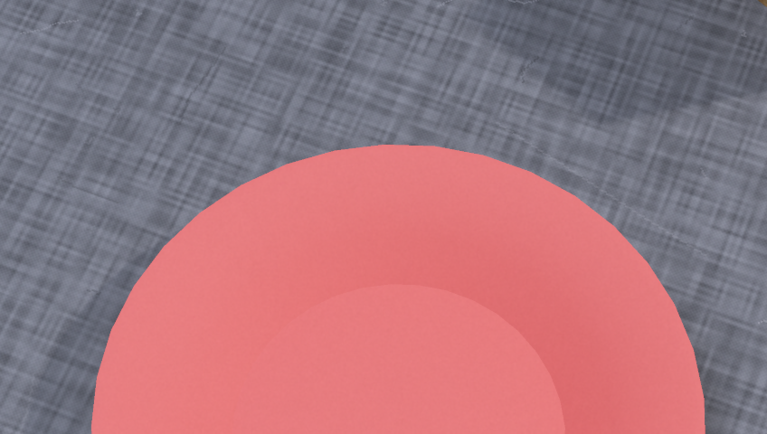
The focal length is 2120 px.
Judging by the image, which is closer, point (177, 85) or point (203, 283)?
point (203, 283)

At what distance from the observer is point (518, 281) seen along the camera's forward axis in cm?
52.2

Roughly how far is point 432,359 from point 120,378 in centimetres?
7.6

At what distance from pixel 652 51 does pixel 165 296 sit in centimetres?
14.7

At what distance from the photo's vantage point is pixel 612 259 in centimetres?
51.5

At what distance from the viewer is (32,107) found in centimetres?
55.7

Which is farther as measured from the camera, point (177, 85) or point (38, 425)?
point (177, 85)

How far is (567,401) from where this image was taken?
1.679 ft

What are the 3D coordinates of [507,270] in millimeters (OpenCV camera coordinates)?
(31, 13, 523)

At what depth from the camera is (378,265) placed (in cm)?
52.7

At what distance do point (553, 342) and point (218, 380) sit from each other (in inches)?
3.23

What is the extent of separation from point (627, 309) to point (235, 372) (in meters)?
0.096

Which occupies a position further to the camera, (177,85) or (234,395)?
(177,85)

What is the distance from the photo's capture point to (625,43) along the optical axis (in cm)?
56.3

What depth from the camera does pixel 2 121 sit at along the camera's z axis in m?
0.555

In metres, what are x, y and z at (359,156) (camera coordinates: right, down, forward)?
(-0.006, -0.015, 0.528)

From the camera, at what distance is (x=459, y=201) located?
526mm

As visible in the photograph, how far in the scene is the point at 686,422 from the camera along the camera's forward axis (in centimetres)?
49.5

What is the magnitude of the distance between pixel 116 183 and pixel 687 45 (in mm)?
155

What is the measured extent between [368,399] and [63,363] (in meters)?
0.076

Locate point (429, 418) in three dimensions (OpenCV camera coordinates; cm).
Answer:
(1.1, 4.8, 51.1)
